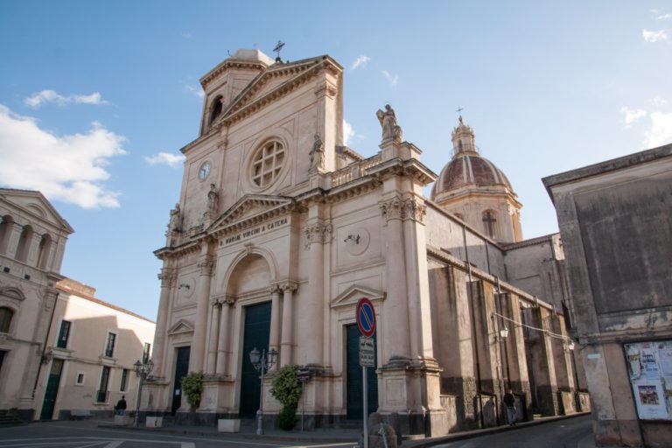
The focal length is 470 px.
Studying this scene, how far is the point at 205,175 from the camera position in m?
28.3

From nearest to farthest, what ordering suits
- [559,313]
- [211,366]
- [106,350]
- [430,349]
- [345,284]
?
[430,349]
[345,284]
[211,366]
[559,313]
[106,350]

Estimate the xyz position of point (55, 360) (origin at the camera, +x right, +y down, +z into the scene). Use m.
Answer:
(-17.81, 8.64, 29.92)

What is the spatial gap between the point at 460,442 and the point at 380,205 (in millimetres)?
8381

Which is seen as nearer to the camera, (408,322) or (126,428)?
(408,322)

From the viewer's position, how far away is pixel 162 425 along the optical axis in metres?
21.4

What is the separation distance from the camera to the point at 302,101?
76.5ft

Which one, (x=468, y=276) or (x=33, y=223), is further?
(x=33, y=223)

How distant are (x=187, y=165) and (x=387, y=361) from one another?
2026 cm

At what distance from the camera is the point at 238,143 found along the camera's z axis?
2652 cm

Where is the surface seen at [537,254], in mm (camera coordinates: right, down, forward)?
(13793, 2064, 32219)

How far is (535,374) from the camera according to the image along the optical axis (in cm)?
2309

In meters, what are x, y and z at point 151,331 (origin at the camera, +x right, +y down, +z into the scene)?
(-16.24, 9.45, 41.53)

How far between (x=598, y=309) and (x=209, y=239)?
18417mm

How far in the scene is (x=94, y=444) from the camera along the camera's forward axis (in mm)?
12672

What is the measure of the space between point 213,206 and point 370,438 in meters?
18.6

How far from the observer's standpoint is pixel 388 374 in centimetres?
1470

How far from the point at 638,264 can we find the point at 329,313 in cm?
1060

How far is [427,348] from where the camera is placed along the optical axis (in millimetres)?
15203

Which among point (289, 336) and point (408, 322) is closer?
point (408, 322)

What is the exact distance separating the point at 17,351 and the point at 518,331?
88.2 feet

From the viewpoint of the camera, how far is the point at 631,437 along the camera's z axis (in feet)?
32.1

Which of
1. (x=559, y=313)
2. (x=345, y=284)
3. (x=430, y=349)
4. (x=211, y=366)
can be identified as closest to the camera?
(x=430, y=349)
